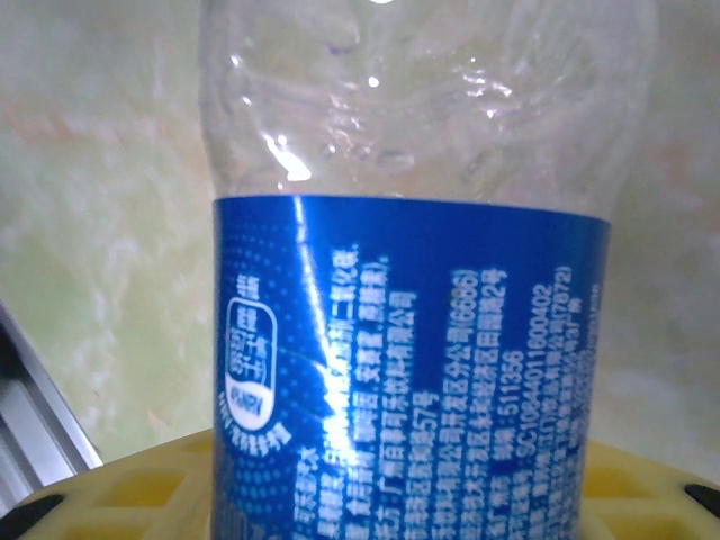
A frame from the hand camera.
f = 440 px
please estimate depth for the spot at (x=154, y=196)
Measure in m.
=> 0.218 m
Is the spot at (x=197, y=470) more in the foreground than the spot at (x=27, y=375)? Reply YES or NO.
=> YES
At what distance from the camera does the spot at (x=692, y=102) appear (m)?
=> 0.154 m
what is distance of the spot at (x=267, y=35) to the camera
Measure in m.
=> 0.207 m
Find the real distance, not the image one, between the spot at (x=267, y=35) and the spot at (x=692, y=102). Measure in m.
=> 0.179 m
